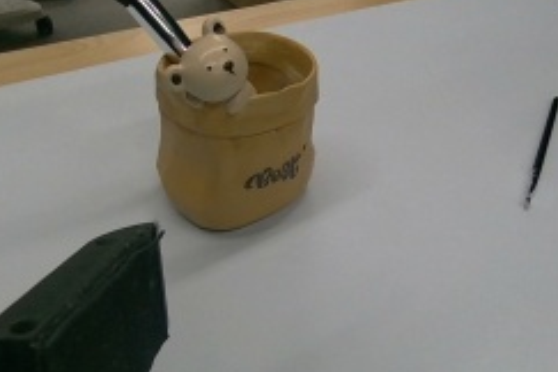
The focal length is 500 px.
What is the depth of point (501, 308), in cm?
24.5
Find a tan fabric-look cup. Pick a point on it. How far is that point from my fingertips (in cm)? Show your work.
Where the fingertips would meet: at (366, 251), depth ≈ 11.4 cm
Tan fabric-look cup: at (233, 157), depth ≈ 23.3 cm
Forward = object depth - fingertip depth = 23.3 - 11.4 = 11.9 cm
Right of the fingertips ≈ -5.2 cm
Down from the fingertips ≈ -3.6 cm
Straight-line distance = √(forward² + right² + down²) = √(11.9² + (-5.2)² + (-3.6)²) = 13.5 cm
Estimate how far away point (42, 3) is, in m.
1.83
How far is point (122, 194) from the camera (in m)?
0.28
